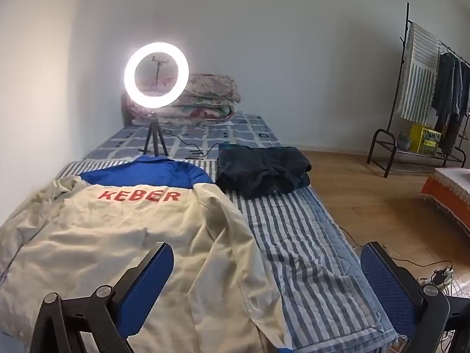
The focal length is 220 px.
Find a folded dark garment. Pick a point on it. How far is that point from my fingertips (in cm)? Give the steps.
Where the fingertips would meet: pixel (269, 240), depth ≈ 12.9 cm
Folded dark garment: pixel (264, 169), depth ≈ 74.6 cm
Ahead = object depth − fingertip depth = 74.6 − 12.9 = 61.7 cm
Right of the fingertips ≈ -1.0 cm
Down from the fingertips ≈ -6.5 cm
Straight-line distance = √(ahead² + right² + down²) = √(61.7² + (-1.0)² + (-6.5)²) = 62.0 cm
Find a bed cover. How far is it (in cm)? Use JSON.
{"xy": [308, 264], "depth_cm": 45.0}
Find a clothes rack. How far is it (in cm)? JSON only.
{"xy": [431, 93], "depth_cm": 188.6}
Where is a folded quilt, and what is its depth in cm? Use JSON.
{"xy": [203, 100], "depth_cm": 139.6}
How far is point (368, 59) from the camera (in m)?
1.899
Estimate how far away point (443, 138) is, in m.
2.151
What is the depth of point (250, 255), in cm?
44.1
